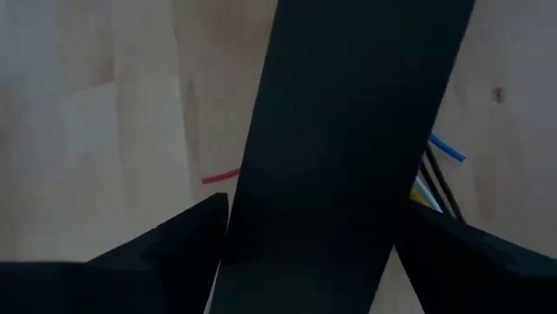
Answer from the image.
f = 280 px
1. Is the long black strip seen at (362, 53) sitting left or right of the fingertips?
It's right for the long black strip seen at (362, 53).
